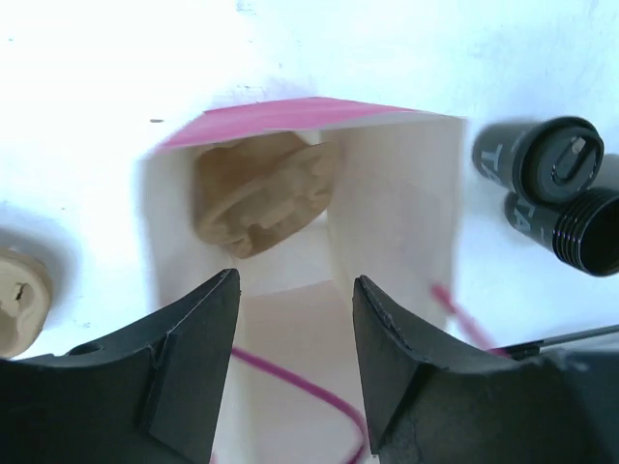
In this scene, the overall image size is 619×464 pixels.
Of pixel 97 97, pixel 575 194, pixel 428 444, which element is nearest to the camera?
pixel 428 444

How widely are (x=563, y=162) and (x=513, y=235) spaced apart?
167mm

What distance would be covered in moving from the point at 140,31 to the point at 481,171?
379 mm

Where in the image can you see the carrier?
[263,191]

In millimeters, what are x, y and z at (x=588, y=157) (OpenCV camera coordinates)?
(264, -74, 353)

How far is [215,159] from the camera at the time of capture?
1.176 ft

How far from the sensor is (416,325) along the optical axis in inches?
3.60

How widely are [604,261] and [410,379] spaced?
448 mm

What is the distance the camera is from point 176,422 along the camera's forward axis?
83 mm

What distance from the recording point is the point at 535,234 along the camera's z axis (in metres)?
0.429

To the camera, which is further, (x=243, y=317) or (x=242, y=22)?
(x=243, y=317)

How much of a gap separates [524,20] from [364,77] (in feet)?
0.626

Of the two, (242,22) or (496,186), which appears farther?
(496,186)

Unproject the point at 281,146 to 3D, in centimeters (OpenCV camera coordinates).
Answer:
(-2.5, -8.7, 37.0)

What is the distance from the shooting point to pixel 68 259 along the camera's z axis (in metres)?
0.378

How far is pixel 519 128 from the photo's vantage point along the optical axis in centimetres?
38.3

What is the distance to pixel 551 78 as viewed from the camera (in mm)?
436

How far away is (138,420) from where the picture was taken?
66 millimetres
